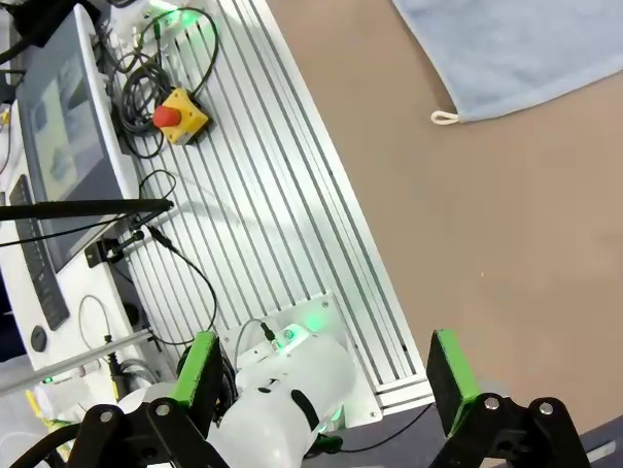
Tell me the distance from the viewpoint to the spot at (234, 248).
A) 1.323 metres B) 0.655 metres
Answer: B
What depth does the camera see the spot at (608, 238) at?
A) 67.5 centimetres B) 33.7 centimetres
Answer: B
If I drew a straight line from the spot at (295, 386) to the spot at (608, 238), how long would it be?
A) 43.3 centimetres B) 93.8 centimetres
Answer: A
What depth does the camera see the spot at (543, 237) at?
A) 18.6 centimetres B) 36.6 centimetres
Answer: B
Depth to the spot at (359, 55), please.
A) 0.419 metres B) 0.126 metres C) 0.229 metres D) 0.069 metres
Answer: A
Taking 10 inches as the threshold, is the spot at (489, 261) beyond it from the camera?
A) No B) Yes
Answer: B
